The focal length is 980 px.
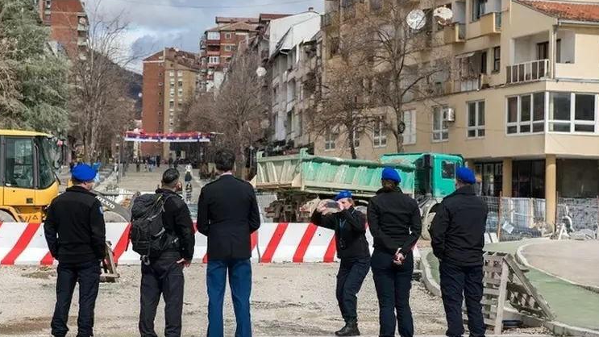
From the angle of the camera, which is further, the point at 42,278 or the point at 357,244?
the point at 42,278

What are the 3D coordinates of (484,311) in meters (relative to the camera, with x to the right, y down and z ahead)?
(2.40, 1.86, 12.67)

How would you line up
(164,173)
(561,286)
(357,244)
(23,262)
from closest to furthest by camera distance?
(164,173) < (357,244) < (561,286) < (23,262)

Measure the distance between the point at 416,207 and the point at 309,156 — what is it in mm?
20618

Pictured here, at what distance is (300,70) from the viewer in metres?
76.2

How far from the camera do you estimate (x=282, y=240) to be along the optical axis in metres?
23.3

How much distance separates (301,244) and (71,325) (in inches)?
415

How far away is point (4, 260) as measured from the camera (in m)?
21.1

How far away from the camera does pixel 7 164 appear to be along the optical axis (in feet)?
82.0

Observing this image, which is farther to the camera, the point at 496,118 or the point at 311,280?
the point at 496,118

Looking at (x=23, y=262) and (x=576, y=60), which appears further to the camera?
(x=576, y=60)

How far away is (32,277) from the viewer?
1936 centimetres

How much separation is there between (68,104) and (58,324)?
181ft

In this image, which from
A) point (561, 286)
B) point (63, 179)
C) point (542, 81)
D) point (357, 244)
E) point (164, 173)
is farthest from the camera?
point (63, 179)

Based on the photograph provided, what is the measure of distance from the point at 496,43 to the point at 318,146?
71.2 feet

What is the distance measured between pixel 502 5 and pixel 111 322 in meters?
37.6

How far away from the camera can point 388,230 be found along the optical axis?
956 cm

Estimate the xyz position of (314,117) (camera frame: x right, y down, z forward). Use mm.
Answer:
(825, -2754, 52602)

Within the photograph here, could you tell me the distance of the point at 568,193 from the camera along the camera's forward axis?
46635 mm

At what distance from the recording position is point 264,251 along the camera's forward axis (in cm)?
2326

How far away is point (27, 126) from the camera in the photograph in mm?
51821

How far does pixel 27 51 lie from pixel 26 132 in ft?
93.9

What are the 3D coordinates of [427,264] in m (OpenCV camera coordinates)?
(2.80, 2.11, 21.32)
